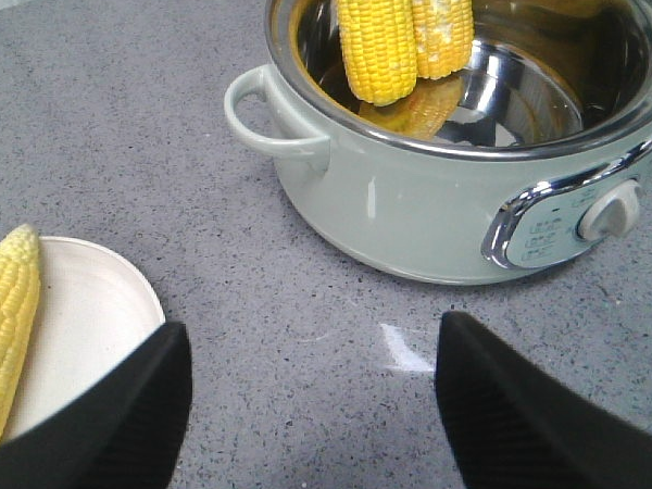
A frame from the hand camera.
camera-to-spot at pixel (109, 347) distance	33.3cm.
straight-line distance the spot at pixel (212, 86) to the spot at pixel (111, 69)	10.4cm.
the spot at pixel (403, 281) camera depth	36.5cm.
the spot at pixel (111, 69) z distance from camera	50.1cm.
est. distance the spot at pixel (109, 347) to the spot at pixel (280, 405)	11.2cm.
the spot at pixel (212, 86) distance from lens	48.4cm.
